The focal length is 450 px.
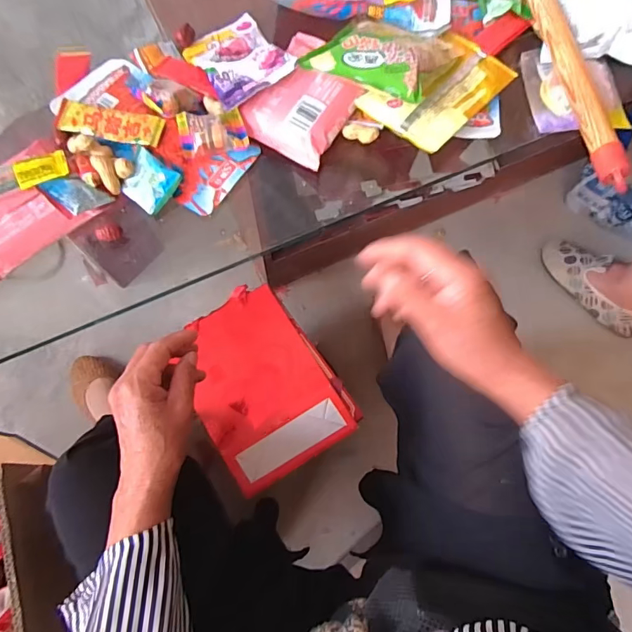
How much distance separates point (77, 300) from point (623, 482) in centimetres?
102.9

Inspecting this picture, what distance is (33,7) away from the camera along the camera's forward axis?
2.839ft

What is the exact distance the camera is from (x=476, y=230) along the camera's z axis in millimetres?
997

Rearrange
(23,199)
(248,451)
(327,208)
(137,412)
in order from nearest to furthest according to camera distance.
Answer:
1. (137,412)
2. (23,199)
3. (248,451)
4. (327,208)

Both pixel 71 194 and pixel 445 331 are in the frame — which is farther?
pixel 71 194

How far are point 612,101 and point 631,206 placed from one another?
0.499m

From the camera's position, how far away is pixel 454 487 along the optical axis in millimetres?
415

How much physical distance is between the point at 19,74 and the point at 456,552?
110.5 cm

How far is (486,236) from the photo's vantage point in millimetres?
990

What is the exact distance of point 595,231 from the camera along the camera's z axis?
100.9cm

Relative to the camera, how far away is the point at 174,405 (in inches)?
15.04

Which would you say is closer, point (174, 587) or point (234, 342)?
point (174, 587)

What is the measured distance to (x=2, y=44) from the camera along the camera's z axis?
2.867 feet

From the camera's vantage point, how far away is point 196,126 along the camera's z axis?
463mm

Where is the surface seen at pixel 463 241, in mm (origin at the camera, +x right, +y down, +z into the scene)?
(321, -158, 997)

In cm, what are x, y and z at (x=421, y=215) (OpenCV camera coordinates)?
(20.5, -19.2, 89.4)

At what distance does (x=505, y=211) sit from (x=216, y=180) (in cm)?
75.7

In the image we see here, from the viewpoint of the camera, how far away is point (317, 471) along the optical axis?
82.1cm

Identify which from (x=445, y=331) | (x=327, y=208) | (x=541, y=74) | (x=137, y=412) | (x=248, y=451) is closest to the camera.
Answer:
(x=445, y=331)

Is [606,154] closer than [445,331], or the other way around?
[445,331]

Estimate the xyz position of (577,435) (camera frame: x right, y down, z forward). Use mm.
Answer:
(178, 82, 301)

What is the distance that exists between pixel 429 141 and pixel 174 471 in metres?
0.390

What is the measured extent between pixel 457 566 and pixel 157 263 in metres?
0.801
